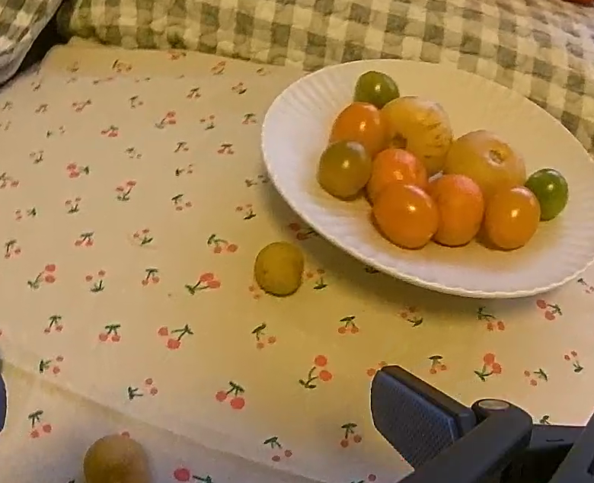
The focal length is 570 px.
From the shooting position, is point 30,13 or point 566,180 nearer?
point 566,180

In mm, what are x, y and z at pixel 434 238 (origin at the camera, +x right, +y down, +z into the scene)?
(75, -1, 302)

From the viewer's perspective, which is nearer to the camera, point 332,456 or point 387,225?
point 332,456

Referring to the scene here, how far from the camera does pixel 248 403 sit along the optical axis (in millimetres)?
246

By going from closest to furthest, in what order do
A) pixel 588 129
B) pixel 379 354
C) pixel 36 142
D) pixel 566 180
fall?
pixel 379 354, pixel 566 180, pixel 36 142, pixel 588 129

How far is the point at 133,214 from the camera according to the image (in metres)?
0.323

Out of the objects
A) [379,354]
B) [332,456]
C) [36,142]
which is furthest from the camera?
[36,142]

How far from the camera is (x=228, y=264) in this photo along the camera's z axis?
0.994ft

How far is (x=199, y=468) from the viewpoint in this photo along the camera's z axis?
221mm

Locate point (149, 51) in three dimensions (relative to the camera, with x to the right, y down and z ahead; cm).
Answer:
(-12.1, -16.2, 44.9)

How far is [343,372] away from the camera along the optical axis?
26.2 centimetres

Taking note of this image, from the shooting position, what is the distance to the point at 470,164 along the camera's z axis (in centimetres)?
31.2

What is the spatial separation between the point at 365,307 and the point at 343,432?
0.072 m

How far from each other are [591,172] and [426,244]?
5.06 inches

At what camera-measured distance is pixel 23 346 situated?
25.1 centimetres

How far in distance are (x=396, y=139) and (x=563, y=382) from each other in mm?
168

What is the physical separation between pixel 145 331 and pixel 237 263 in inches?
2.52

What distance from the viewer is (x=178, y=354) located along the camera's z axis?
260mm

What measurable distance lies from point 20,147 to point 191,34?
176mm

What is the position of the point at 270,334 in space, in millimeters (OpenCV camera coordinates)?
(-12, 45, 274)

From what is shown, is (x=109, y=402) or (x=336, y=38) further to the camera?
(x=336, y=38)

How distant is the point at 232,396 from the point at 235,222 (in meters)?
0.112

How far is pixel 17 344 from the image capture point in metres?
0.251
